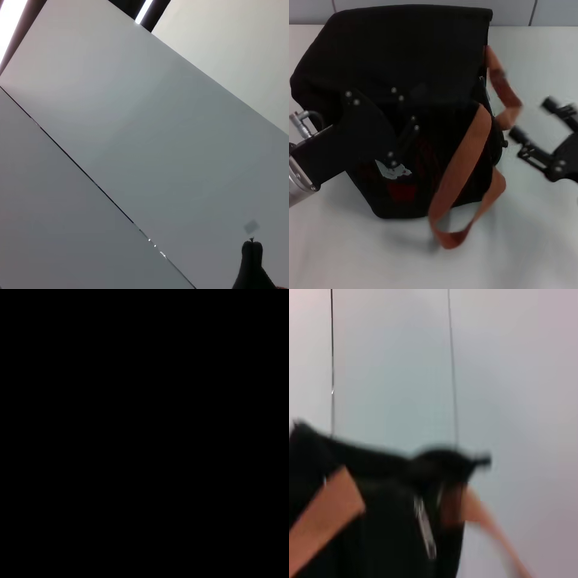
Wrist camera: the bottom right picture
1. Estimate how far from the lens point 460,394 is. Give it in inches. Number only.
27.2
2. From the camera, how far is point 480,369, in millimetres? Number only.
675
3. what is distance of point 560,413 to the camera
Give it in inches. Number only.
23.5
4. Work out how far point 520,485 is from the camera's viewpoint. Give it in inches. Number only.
24.2
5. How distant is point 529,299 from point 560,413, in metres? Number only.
0.207
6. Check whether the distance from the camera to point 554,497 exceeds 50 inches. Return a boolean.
false
